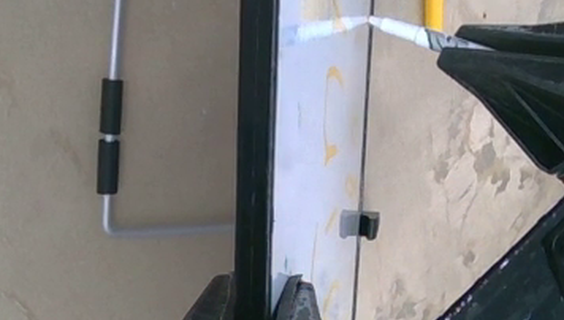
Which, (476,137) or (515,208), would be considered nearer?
(476,137)

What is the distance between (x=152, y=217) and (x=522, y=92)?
19.6 cm

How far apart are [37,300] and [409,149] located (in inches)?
9.93

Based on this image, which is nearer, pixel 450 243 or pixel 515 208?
pixel 450 243

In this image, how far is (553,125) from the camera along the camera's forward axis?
0.32 meters

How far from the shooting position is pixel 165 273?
371 millimetres

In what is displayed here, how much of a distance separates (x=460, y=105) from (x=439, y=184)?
5.7 centimetres

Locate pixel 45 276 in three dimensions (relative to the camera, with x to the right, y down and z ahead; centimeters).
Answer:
(-11.6, 5.7, 33.5)

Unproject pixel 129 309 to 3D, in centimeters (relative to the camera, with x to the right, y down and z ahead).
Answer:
(-8.2, 8.0, 36.4)

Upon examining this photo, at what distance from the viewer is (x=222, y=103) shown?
372mm

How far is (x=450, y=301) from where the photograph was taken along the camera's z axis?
1.678 feet

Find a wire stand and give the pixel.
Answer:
(111, 80)

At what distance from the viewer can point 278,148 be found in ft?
0.36

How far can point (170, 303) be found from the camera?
0.38m

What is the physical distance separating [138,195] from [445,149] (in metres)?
0.23

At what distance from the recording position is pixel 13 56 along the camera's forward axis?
1.014 ft

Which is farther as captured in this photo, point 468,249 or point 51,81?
point 468,249

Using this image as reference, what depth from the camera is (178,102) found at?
358 mm
